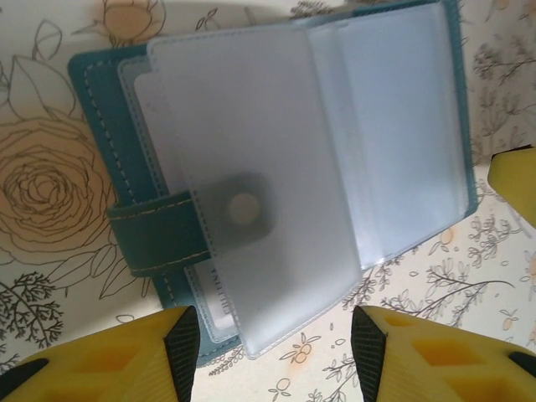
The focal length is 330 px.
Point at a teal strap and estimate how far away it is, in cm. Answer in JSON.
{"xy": [159, 230], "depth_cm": 9.0}
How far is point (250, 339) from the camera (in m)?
0.108
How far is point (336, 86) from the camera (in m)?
0.117
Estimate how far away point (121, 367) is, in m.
0.070
